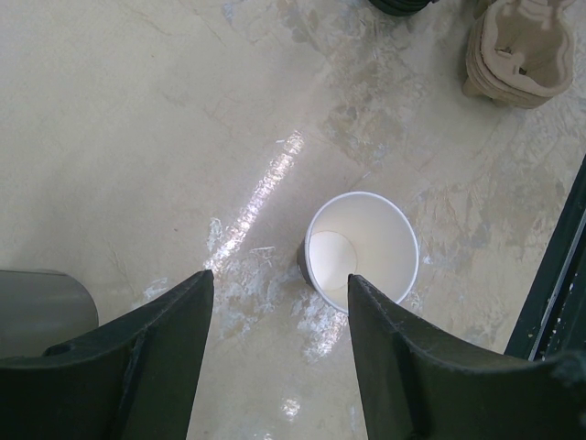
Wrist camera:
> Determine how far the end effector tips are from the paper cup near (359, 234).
The paper cup near (359, 234) is located 20.8 cm from the end effector's fingertips.
